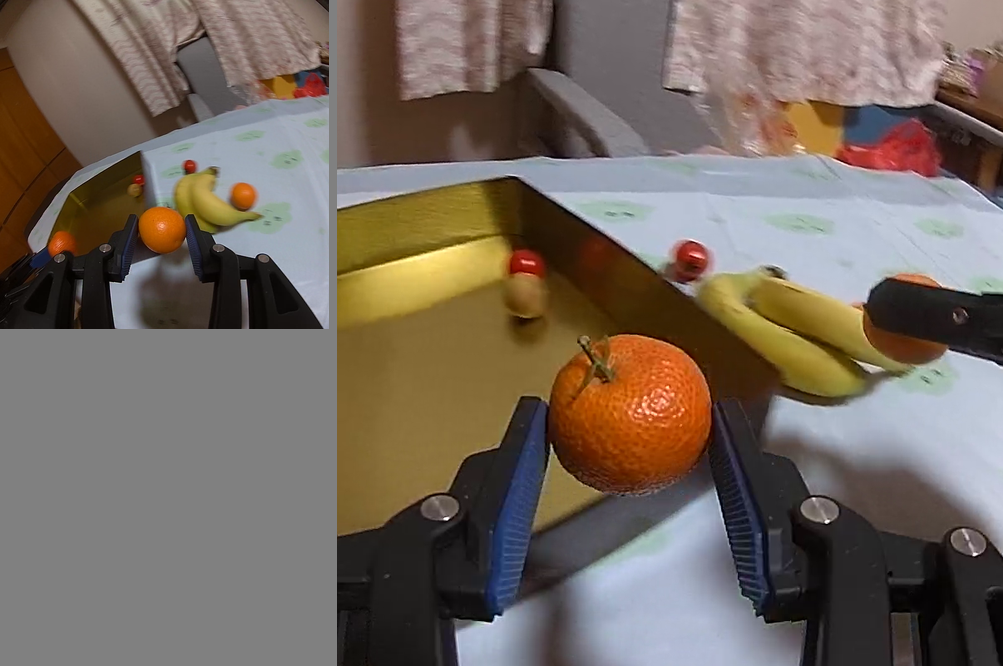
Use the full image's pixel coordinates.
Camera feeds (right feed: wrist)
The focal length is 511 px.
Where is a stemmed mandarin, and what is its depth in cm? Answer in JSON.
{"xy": [629, 414], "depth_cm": 10.2}
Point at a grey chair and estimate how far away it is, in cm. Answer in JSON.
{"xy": [614, 46], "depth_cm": 102.2}
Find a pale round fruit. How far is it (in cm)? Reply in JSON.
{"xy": [525, 298], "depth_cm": 30.7}
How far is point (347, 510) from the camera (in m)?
0.184
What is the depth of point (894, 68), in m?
1.259
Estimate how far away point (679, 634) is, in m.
0.156
